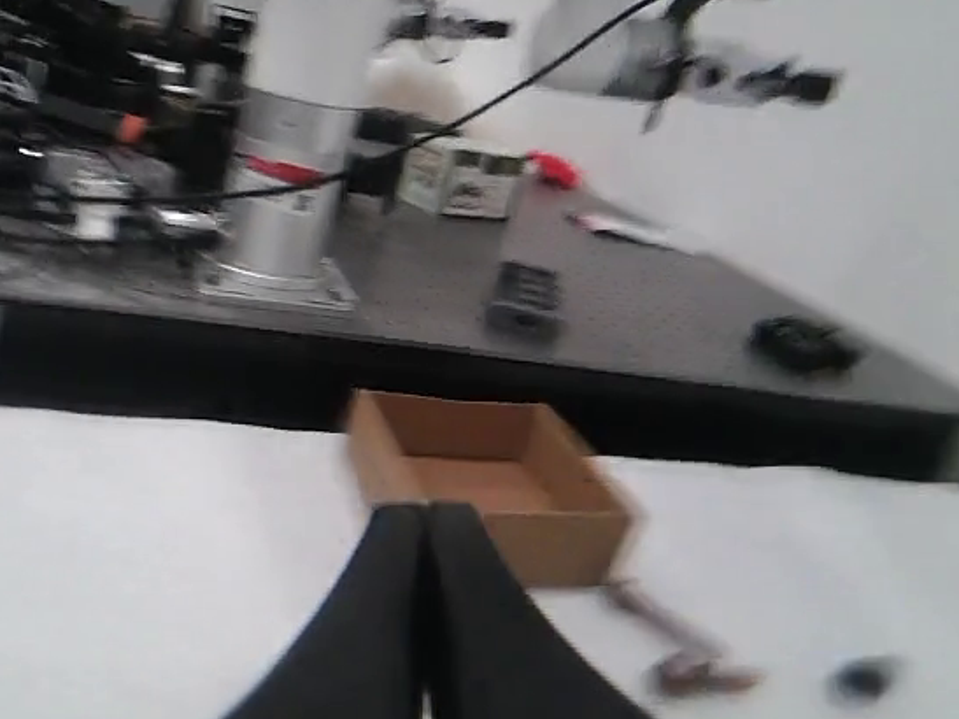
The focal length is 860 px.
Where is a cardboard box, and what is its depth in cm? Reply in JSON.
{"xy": [560, 519], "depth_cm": 47.6}
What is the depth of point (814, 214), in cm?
125.6
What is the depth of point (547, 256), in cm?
111.5
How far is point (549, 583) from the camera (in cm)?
49.1
